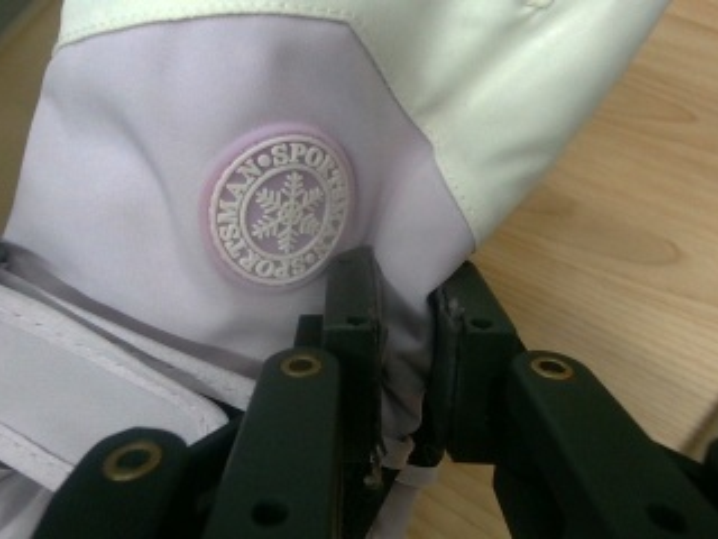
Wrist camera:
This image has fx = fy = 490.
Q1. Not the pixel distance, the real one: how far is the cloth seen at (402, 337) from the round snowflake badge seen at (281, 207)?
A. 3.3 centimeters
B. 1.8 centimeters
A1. A

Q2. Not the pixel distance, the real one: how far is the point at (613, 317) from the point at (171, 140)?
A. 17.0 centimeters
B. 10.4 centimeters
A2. A

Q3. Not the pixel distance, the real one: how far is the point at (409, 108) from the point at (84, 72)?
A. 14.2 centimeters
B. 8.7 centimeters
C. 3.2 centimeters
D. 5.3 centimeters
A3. D

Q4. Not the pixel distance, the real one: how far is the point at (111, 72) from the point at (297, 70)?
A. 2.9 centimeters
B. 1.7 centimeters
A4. A

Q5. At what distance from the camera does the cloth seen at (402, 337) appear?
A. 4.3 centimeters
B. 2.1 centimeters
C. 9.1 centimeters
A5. C

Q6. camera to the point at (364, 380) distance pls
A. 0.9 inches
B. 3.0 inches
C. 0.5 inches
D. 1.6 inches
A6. B

